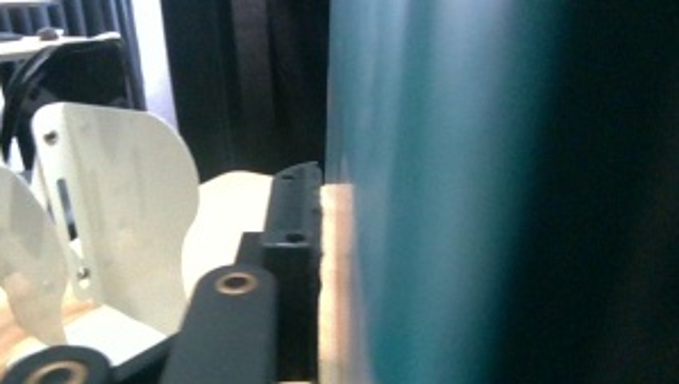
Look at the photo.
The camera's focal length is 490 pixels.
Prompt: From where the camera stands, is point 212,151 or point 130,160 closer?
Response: Point 130,160.

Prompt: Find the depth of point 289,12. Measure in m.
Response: Approx. 1.48 m.

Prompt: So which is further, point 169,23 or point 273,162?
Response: Point 273,162.

